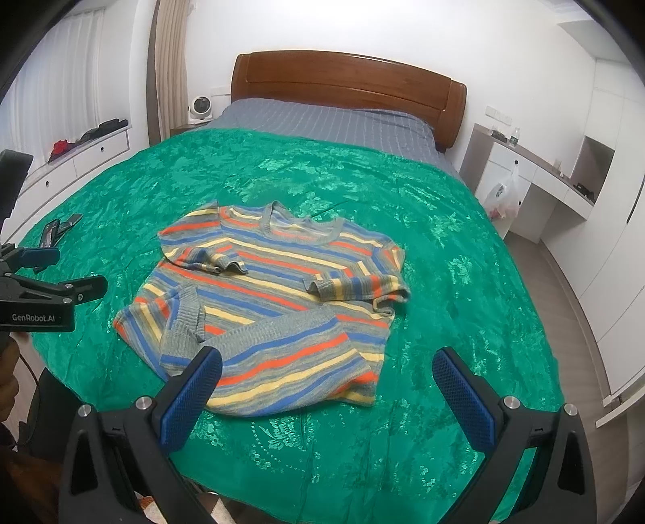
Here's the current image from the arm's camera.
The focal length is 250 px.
Between the green bedspread @ <443, 225> and the point at <467, 389>, the one that lies farther from the camera is the green bedspread @ <443, 225>.
Between the point at <483, 193> and the point at <138, 169>, the object deeper in the scene is the point at <483, 193>.
The distance of the point at <467, 389> from the green bedspread @ <443, 225> is about 58.3cm.
The estimated distance from the point at <483, 193> to the point at <196, 313> is 178.9cm.
In camera coordinates, the point at <348, 478> has a depth of 19.6cm.
From the lens, the point at <129, 355> is about 24.5cm away.
